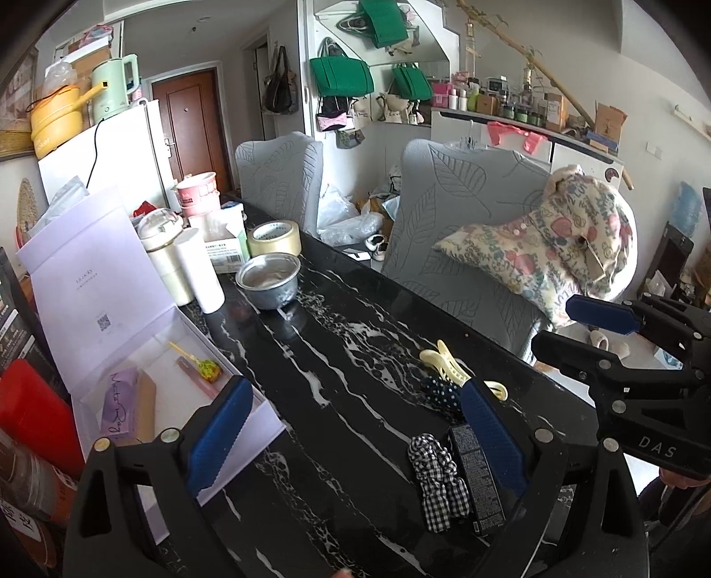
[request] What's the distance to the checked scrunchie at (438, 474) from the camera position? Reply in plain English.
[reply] I'd estimate 19.0 centimeters.
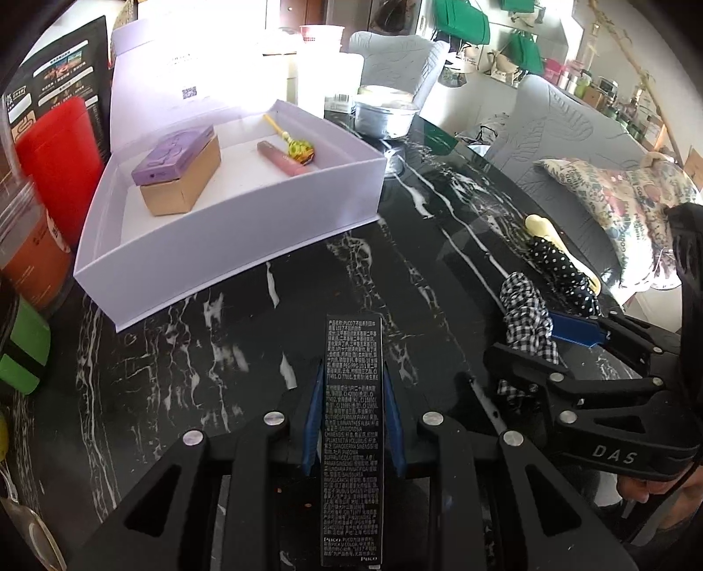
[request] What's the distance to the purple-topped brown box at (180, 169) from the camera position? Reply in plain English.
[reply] I'd estimate 16.7 centimeters.
